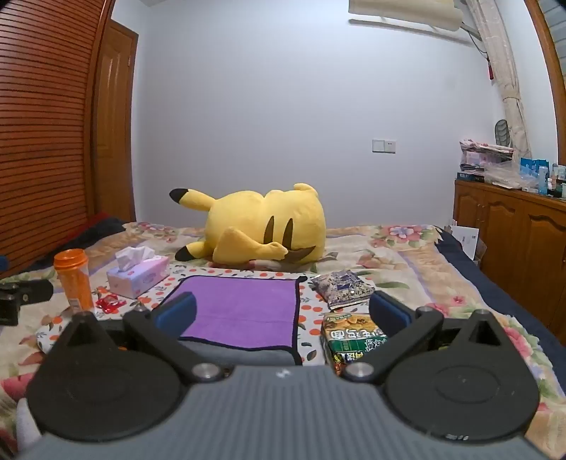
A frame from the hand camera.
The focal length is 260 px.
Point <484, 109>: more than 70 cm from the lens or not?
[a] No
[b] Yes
[b]
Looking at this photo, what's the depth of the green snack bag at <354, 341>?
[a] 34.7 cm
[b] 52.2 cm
[a]
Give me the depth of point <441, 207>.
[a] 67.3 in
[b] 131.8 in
[a]
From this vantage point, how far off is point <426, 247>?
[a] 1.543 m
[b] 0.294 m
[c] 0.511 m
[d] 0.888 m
[d]
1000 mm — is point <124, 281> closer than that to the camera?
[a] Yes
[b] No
[a]
